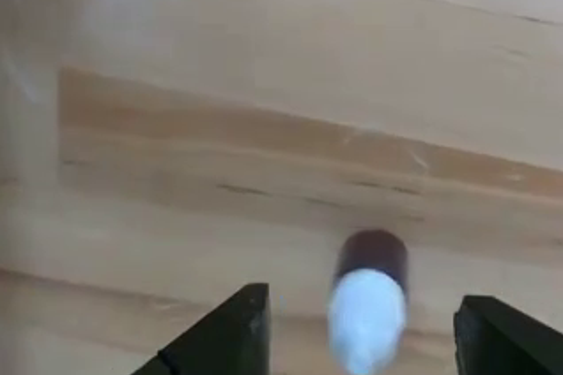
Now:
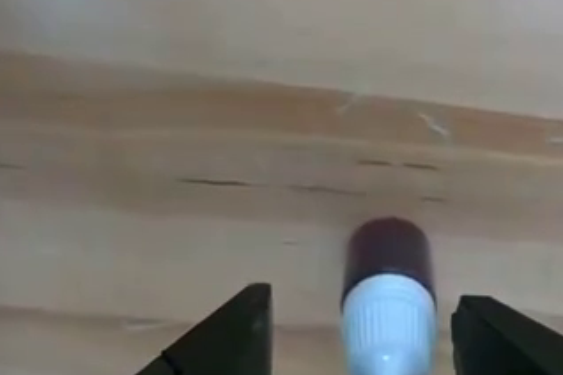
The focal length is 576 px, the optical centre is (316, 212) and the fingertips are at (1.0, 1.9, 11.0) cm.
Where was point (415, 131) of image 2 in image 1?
[402, 162]
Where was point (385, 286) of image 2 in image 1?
[368, 286]
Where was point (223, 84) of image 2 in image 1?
[254, 112]
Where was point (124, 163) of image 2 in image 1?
[168, 168]
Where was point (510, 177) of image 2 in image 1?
[476, 205]
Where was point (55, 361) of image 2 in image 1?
[90, 331]
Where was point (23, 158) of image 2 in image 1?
[89, 158]
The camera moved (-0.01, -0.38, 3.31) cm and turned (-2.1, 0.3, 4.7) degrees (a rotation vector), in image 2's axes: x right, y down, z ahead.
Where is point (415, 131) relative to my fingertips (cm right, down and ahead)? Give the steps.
Match in image 1: (402, 162)
Lens distortion: small
Without the rotation = (402, 162) rotated by (2.1, -0.3, -4.7) degrees = (394, 134)
Shift in x = 394 - 415 = -21 px
Pixels from centre = 394 - 316 = 78 px
Depth = (focal length * move right - pixels from centre * move ahead) / shift = (576 * (-0.01) - 78 * 3.31) / (-21) = (-5.76 - 258.18) / (-21) = -263.94 / (-21) = 12.6 cm
Right of the camera = (x - centre x) * depth / focal length = (415 - 316) * 12.6 / 576 = 2.2 cm
Down from the camera = (y - centre y) * depth / focal length = (131 - 212) * 12.6 / 576 = -1.8 cm
Offset = (right, down, depth) - fingertips = (2.2, -1.8, 12.6) - (1.0, 1.9, 11.0) = (1.2, -3.7, 1.6) cm
Is that point where the fingertips would close? no
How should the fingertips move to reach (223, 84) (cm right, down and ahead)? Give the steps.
Match in image 1: (254, 112)
Lens distortion: small
Without the rotation = (254, 112) rotated by (2.1, -0.3, -4.7) degrees = (242, 96)
Shift in x = 242 - 223 = 19 px
Pixels from centre = 242 - 316 = -74 px
Depth = (focal length * move right - pixels from centre * move ahead) / shift = (576 * (-0.01) - (-74) * 3.31) / 19 = (-5.76 - (-244.94)) / 19 = 239.18 / 19 = 12.6 cm
Right of the camera = (x - centre x) * depth / focal length = (223 - 316) * 12.6 / 576 = -2.0 cm
Down from the camera = (y - centre y) * depth / focal length = (84 - 212) * 12.6 / 576 = -2.8 cm
Offset = (right, down, depth) - fingertips = (-2.0, -2.8, 12.6) - (1.0, 1.9, 11.0) = (-3.0, -4.7, 1.6) cm
Is that point where the fingertips would close? no
